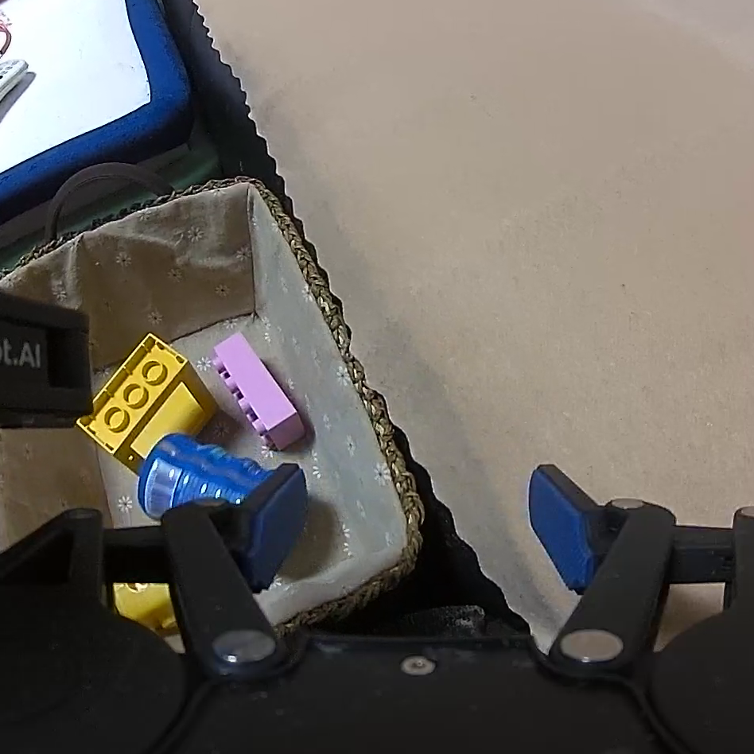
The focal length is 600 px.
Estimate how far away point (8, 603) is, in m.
0.05
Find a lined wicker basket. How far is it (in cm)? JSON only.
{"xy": [327, 293], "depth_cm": 26.7}
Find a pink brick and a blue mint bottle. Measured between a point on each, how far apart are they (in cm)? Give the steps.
Pink brick: at (259, 392), depth ≈ 30.3 cm
Blue mint bottle: at (196, 479), depth ≈ 22.0 cm
Offset across the image ≈ 2.8 cm
Depth offset = 30.3 − 22.0 = 8.3 cm
Straight-line distance = √(offset across the image² + depth offset²) = √(2.8² + 8.3²) = 8.8 cm
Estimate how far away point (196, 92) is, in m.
0.42
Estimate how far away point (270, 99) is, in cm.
29.6
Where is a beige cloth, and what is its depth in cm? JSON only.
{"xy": [605, 126], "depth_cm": 24.0}
